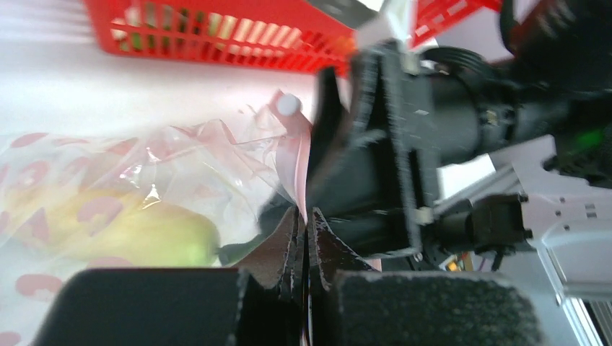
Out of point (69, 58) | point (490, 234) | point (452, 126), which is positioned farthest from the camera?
point (490, 234)

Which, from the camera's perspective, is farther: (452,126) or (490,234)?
(490,234)

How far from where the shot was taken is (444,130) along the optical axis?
17.1 cm

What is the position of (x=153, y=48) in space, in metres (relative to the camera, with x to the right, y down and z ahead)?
(-0.176, -0.144, 0.345)

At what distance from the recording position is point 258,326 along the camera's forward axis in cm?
4.2

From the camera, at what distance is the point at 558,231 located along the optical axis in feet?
1.24

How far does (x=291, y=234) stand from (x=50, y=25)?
402 millimetres

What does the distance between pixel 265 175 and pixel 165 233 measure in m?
0.12

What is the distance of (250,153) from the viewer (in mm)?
364

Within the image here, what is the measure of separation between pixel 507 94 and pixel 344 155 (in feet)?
0.33

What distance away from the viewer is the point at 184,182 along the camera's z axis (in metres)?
0.34

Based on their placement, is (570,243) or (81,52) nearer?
(81,52)

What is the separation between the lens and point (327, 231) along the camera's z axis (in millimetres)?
110

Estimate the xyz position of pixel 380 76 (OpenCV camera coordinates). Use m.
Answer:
(0.031, -0.047, 0.145)

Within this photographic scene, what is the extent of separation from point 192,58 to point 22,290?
0.930 ft

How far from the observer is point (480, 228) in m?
0.46

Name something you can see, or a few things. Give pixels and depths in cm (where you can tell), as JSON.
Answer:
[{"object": "bag", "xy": [108, 166], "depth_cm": 32.0}, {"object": "white slider", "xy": [288, 104]}]

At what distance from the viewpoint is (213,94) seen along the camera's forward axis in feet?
1.32
